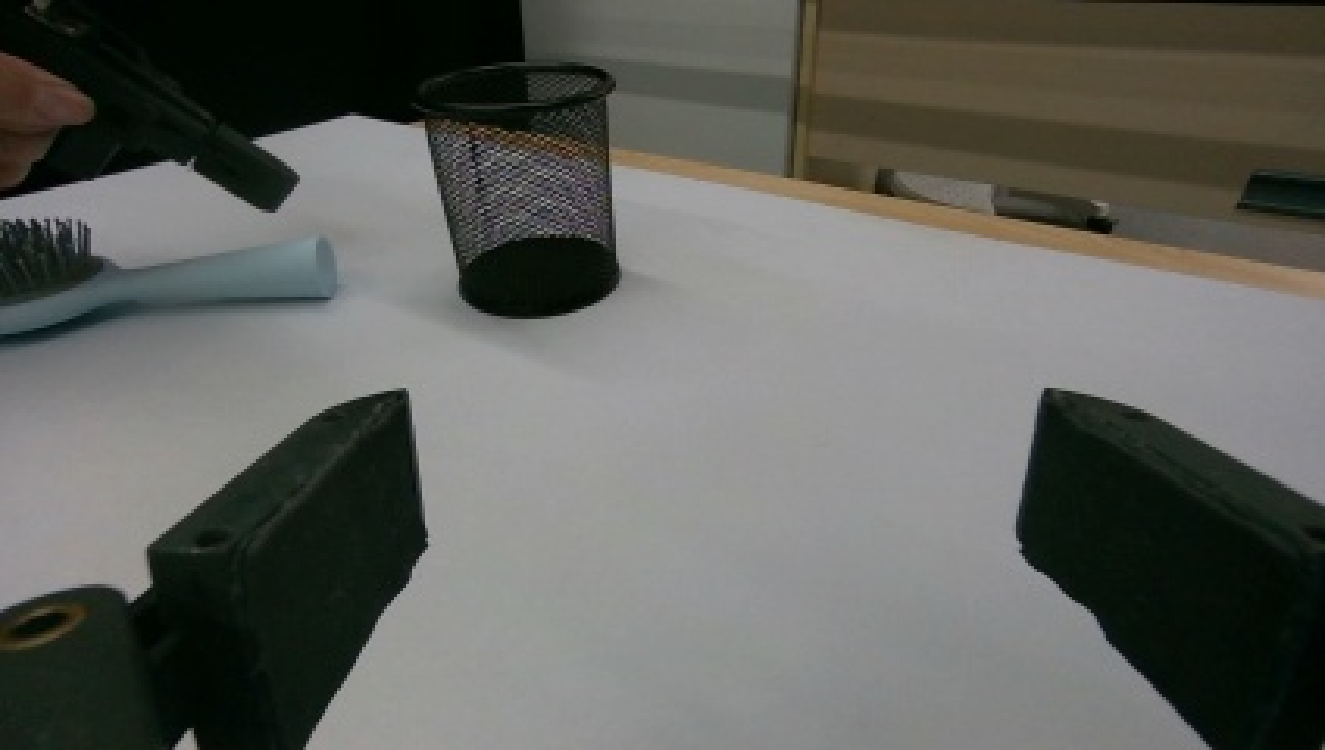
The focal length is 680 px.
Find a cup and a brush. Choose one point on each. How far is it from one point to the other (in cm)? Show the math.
Cup: pixel (514, 114), depth ≈ 26.9 cm
Brush: pixel (60, 282), depth ≈ 31.9 cm
Offset across the image ≈ 23.3 cm
Depth offset = 31.9 − 26.9 = 5.0 cm
Total distance = √(offset across the image² + depth offset²) = √(23.3² + 5.0²) = 23.8 cm
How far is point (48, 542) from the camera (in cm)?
21.1
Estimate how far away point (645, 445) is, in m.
0.24
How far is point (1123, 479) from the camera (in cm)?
7.7
